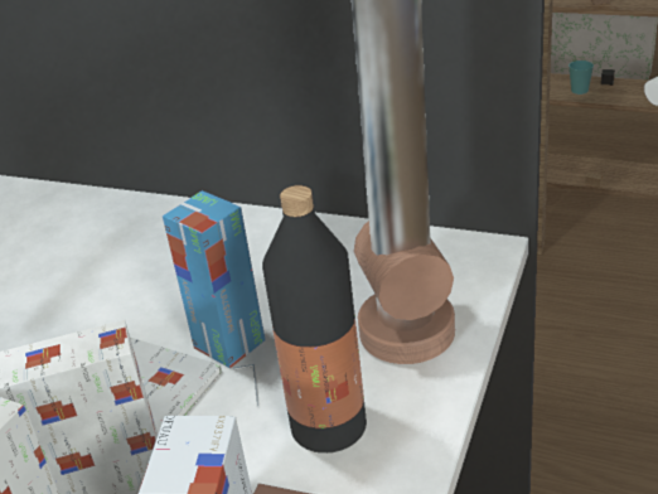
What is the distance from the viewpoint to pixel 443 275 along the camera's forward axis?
3.488 ft

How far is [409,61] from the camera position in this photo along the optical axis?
0.920 meters

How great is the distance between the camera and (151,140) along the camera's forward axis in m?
1.453

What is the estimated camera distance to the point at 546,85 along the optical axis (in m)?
2.272

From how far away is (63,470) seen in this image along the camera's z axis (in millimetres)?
949

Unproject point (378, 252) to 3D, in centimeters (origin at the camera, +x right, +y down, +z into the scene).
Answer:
(5.8, 0.6, 106.6)

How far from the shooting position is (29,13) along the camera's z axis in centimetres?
139.1

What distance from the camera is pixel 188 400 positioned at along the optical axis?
1088 mm

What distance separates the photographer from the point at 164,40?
133.3cm

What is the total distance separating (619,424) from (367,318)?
1.120 meters

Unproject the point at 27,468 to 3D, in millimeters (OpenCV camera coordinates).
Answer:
(-283, 207, 861)

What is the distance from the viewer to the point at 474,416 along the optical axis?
3.474 feet

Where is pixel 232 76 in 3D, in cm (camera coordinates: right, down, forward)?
(-14.1, -25.0, 132.7)
